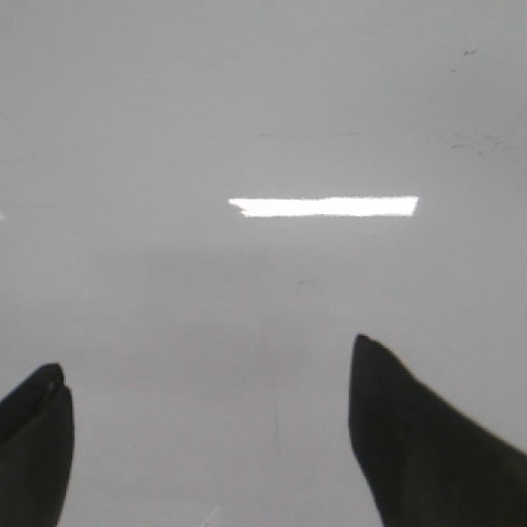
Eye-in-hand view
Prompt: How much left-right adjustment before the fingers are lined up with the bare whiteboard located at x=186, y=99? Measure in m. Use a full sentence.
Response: The side-to-side move that centers the gripper on the bare whiteboard located at x=186, y=99 is 0.017 meters left.

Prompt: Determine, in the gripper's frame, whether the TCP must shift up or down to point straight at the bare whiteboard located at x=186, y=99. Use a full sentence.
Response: In the gripper frame, pointing straight at the bare whiteboard located at x=186, y=99 requires the gripper to move up.

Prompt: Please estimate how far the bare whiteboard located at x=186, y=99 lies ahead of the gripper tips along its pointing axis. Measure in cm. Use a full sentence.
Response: Depth-wise, along the approach, the bare whiteboard located at x=186, y=99 lies in front of the fingers by 28.8 centimeters.

